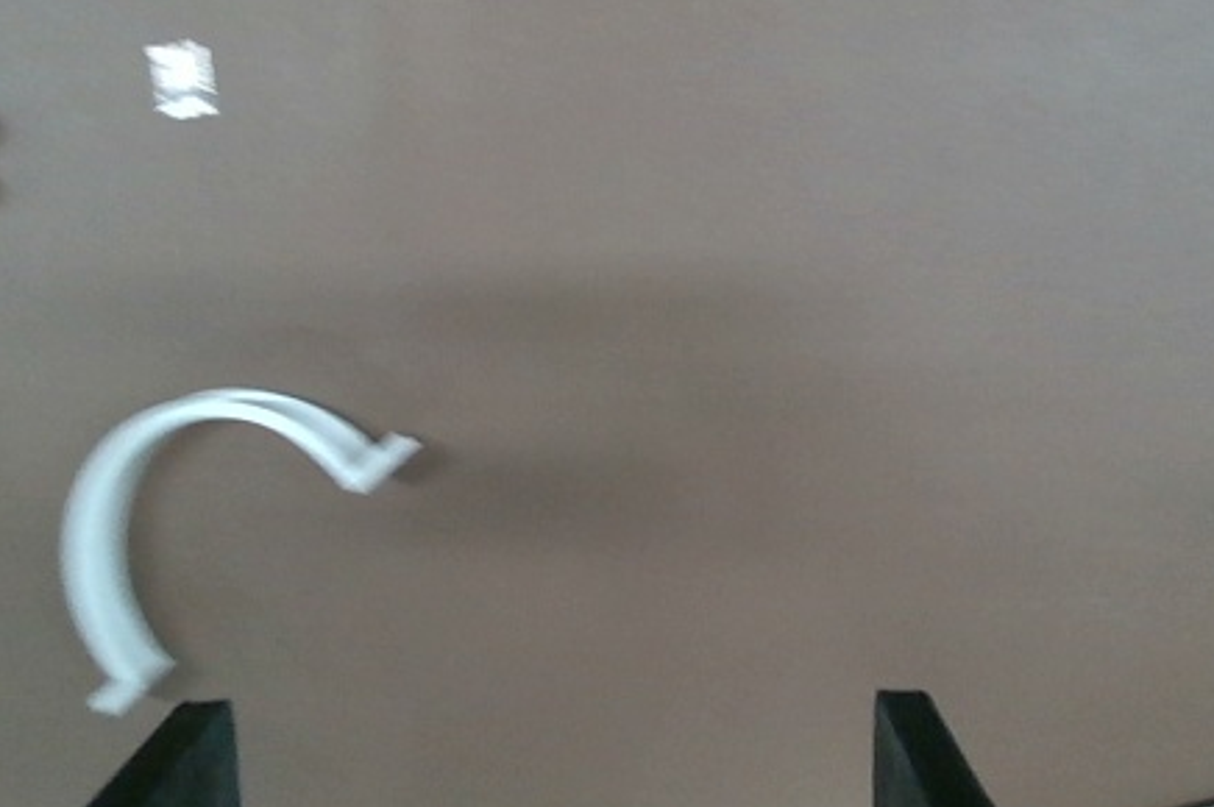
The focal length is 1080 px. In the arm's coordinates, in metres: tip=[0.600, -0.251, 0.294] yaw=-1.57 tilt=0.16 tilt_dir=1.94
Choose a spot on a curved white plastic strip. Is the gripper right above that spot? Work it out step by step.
Curved white plastic strip: at (98, 582)
Going straight down, the gripper lands at: (714, 351)
Error right in the picture ≈ -0.287 m
Error up in the picture ≈ -0.111 m
Picture right, in the arm's axes = (cos(yaw), sin(yaw)) = (cos(-1.57), sin(-1.57)) = (0.001, -1.000)
Picture up, in the arm's axes = (-sin(yaw), cos(yaw)) = (1.000, 0.001)
Move = error right · picture right + error up · picture up = -0.287 · (0.001, -1.000) + (-0.111) · (1.000, 0.001) = (-0.111, 0.287) m
Target = tip + move = (0.600, -0.251) + (-0.111, 0.287) = (0.489, 0.036) m
Distance to move = √((-0.111)² + 0.287²) = 0.308 m
Lined up (within 0.02 m)? 0.308 ≥ 0.02, so no
